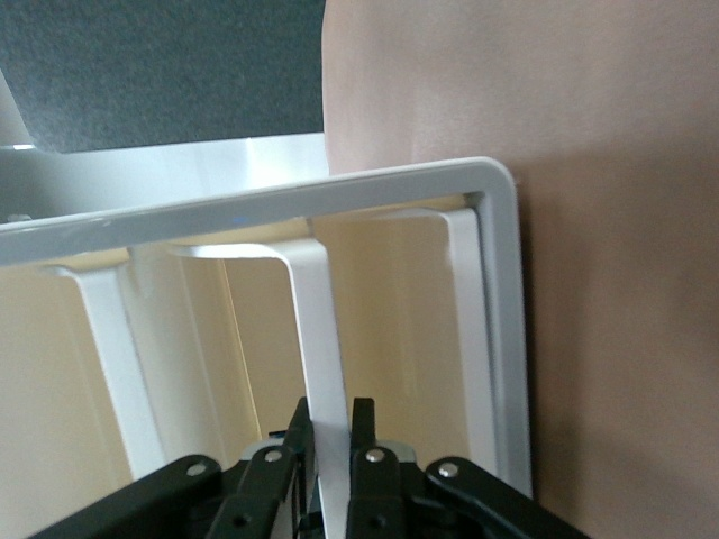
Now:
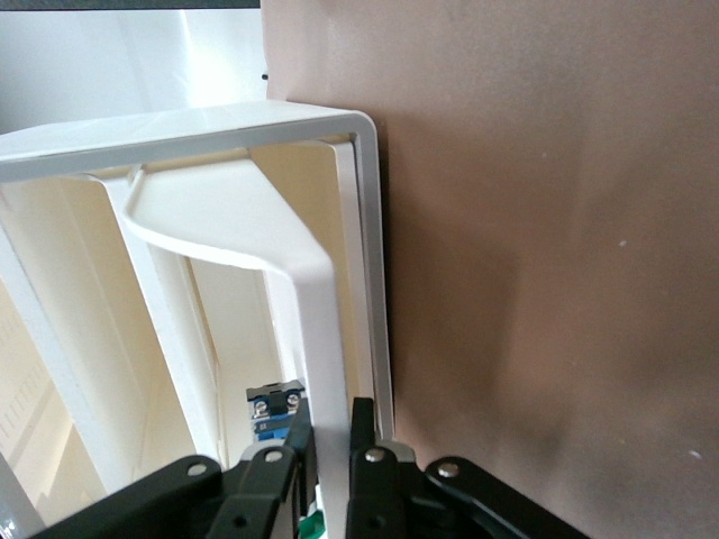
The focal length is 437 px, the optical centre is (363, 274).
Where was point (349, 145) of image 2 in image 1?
[471, 213]
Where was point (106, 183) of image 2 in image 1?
[82, 279]
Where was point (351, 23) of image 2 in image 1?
[450, 58]
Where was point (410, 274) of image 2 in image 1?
[593, 426]
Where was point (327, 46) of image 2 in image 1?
[410, 107]
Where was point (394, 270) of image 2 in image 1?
[548, 413]
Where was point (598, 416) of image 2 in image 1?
out of view
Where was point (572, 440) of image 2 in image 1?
out of view
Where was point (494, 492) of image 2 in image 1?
on the gripper
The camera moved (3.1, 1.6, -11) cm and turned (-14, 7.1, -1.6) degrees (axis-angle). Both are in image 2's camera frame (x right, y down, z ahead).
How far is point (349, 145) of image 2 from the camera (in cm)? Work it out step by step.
In image 1: (471, 213)
Lens distortion: small
Corrected for the turn = (471, 213) rotated by (14, -7.1, 1.6) degrees = (423, 103)
Shift in x = 423 − 349 = 74 px
Pixels from centre = 423 − 363 = 60 px
Depth = (focal length × move right − pixels from centre × move ahead) / shift = (437 × 3.1 − 60 × (-11)) / 74 = (1354.7 − (-660)) / 74 = 2014.7 / 74 = 27.2 cm
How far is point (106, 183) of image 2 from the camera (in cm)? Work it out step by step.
In image 1: (82, 279)
Lens distortion: small
Corrected for the turn = (82, 279) rotated by (14, -7.1, 1.6) degrees = (-11, 155)
Shift in x = -11 − 106 = -117 px
Pixels from centre = -11 − 363 = -374 px
Depth = (focal length × move right − pixels from centre × move ahead) / shift = (437 × 3.1 − (-374) × (-11)) / (-117) = (1354.7 − 4114) / (-117) = -2759.3 / (-117) = 23.6 cm
